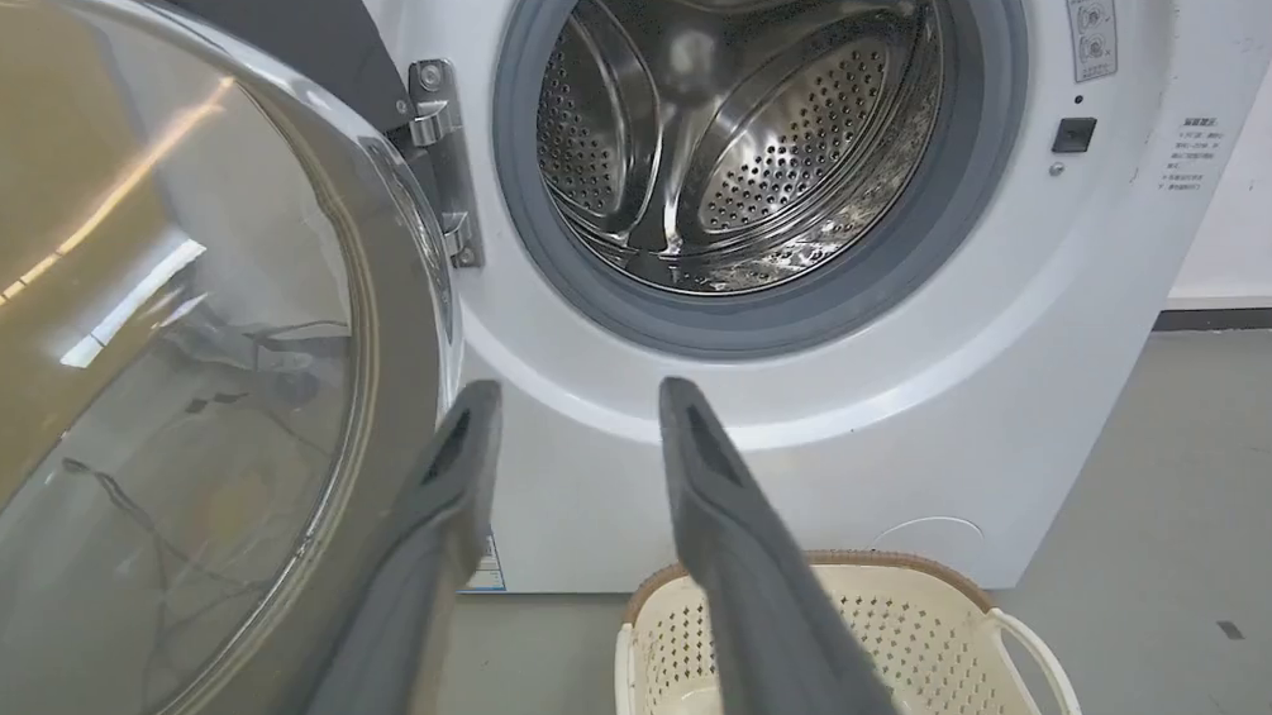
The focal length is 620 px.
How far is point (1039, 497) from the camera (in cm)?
53.9
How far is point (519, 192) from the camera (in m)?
0.423
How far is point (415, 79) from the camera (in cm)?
38.2
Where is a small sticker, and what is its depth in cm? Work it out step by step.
Pixel: (1196, 151)
Edges: (1182, 190), (1209, 116)
Size in pixels = √((1209 - 1182)² + (190 - 116)²) = 79 px
Real size ≈ 4.5 cm
Depth = focal length · real size / size in pixels = 620 · 4.5 / 79 = 35.3 cm
